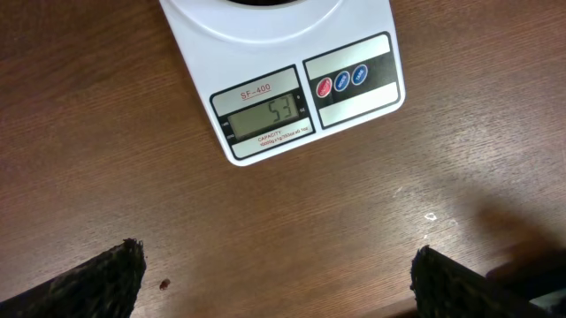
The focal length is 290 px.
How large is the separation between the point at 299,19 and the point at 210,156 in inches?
5.05

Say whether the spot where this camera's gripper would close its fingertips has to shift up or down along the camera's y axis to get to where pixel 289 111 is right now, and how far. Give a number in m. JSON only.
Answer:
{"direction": "up", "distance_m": 0.071}

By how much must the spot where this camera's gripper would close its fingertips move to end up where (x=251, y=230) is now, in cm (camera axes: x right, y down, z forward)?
(-2.9, 3.1, 16.8)

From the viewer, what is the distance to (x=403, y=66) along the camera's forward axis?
24.1cm

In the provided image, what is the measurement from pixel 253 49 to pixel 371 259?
0.222 m

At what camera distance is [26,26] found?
20.8 centimetres

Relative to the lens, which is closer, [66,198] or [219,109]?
[219,109]

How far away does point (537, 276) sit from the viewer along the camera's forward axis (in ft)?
1.006

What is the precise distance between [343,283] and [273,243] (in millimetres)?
84

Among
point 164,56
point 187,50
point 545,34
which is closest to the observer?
point 187,50

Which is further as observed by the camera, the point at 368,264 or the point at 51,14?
the point at 368,264

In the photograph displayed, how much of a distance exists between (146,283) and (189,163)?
0.124 meters

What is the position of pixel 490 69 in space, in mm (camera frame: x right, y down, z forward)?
(181, -79, 249)

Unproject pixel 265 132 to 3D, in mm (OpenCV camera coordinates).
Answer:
(-14, -22, 226)

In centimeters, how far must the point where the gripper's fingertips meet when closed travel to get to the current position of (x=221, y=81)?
15.1

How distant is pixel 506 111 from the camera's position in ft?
0.853

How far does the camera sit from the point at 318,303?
11.39 inches

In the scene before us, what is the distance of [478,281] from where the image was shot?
0.070 metres

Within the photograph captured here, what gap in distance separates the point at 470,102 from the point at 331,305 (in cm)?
23.4

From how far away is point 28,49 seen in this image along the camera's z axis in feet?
0.696

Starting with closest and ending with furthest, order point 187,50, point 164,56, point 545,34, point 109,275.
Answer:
1. point 109,275
2. point 187,50
3. point 164,56
4. point 545,34

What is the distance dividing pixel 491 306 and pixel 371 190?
20.4 cm

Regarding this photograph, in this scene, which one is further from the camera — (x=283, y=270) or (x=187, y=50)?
(x=283, y=270)

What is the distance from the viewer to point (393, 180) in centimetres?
26.5

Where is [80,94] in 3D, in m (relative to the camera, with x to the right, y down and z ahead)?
(-0.159, -0.051, 0.223)

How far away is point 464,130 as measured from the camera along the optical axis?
0.260m

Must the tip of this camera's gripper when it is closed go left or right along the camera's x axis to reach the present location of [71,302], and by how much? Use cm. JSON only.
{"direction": "left", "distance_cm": 4.6}
